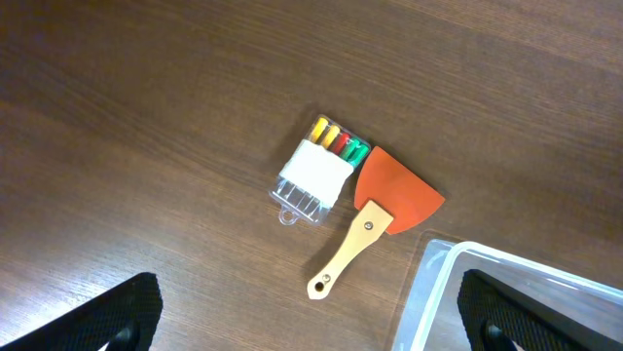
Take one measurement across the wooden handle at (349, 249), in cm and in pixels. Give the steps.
True size ≈ 12.9 cm
Opposite edges: (311, 299), (381, 209)
Apparent size = sqrt((381 - 311)^2 + (299 - 209)^2) = 114 px
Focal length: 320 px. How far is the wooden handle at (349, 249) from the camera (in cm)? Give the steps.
Distance from the camera = focal length * true size / apparent size = 320 * 12.9 / 114 = 36.2 cm
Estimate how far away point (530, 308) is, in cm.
6.8
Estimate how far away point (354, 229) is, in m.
0.357
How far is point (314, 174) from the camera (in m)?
0.347
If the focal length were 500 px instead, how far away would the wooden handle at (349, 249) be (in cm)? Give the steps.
Distance from the camera = focal length * true size / apparent size = 500 * 12.9 / 114 = 56.6 cm
